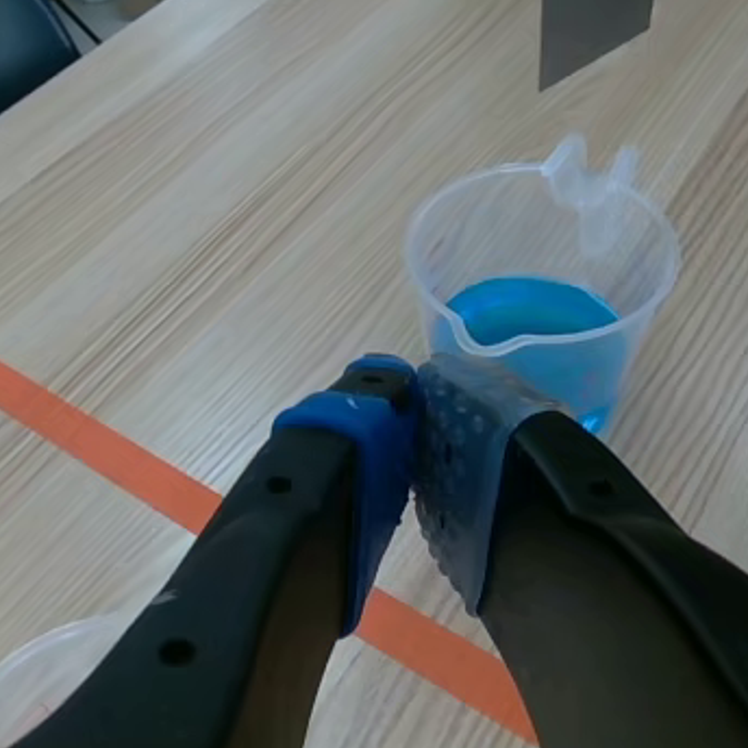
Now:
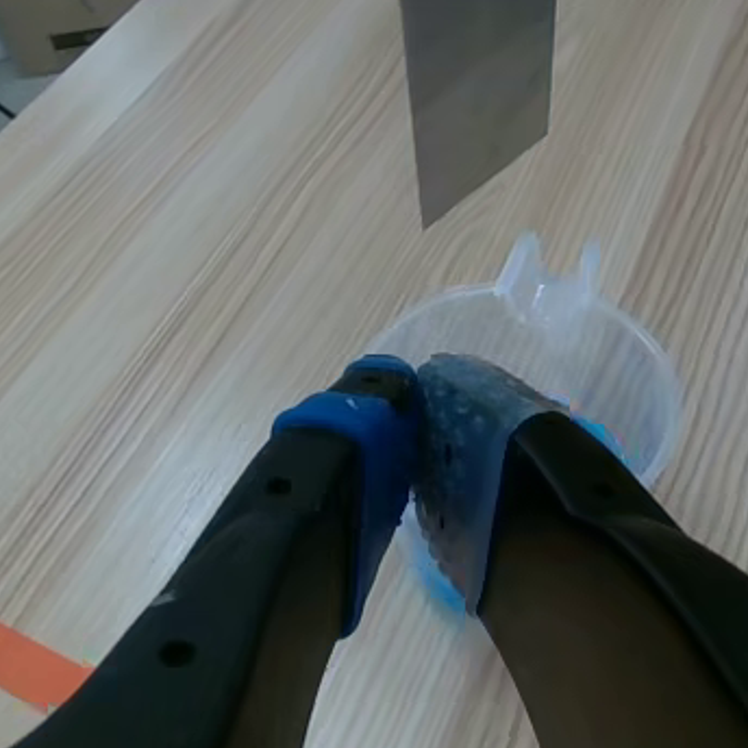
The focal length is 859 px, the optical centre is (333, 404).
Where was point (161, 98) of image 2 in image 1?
[269, 18]
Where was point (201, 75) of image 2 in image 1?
[307, 2]
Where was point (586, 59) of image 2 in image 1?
[657, 29]
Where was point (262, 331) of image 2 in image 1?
[333, 215]
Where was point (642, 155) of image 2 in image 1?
[693, 114]
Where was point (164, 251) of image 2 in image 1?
[255, 142]
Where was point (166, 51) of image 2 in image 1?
out of view
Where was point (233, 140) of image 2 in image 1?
[329, 60]
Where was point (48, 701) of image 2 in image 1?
[115, 471]
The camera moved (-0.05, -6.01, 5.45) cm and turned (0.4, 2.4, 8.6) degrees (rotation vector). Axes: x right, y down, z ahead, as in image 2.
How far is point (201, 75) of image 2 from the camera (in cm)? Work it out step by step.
Match in image 1: (307, 2)
Lens distortion: small
Without the rotation = (307, 2) rotated by (-0.4, -2.4, -8.6) degrees = (212, 19)
Parallax in y = 19 − 75 = -56 px
Pixels from centre = 19 − 404 = -385 px
Depth = (focal length × move down − pixels from centre × move ahead) / parallax = (859 × (-6.01) − (-385) × 5.45) / (-56) = (-5162.59 − (-2098.25)) / (-56) = -3064.34 / (-56) = 54.7 cm
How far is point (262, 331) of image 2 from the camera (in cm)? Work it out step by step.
Match in image 1: (333, 215)
Lens distortion: small
Without the rotation = (333, 215) rotated by (-0.4, -2.4, -8.6) degrees = (269, 226)
Parallax in y = 226 − 331 = -105 px
Pixels from centre = 226 − 404 = -178 px
Depth = (focal length × move down − pixels from centre × move ahead) / parallax = (859 × (-6.01) − (-178) × 5.45) / (-105) = (-5162.59 − (-970.1)) / (-105) = -4192.49 / (-105) = 39.9 cm
